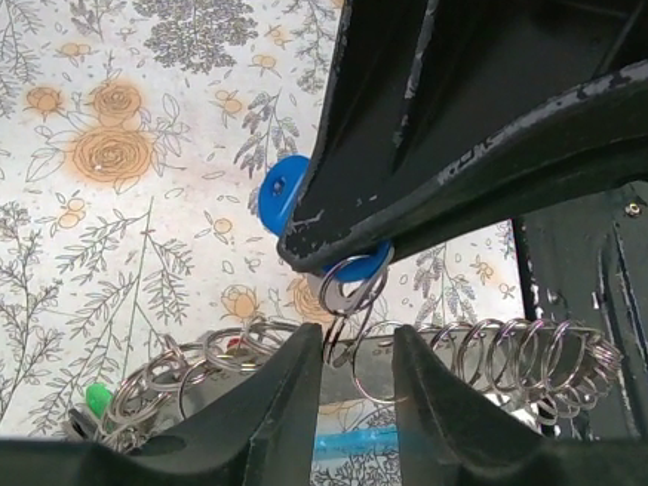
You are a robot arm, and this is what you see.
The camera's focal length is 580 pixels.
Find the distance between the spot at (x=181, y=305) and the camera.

0.285 metres

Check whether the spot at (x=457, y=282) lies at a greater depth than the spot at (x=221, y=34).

nope

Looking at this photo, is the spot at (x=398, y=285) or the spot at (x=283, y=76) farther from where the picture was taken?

the spot at (x=283, y=76)

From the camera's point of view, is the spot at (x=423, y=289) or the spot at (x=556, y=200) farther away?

the spot at (x=423, y=289)

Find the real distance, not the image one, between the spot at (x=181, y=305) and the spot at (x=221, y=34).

0.202 metres

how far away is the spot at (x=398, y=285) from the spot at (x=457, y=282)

0.034 metres

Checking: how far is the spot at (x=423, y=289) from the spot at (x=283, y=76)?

0.172 metres

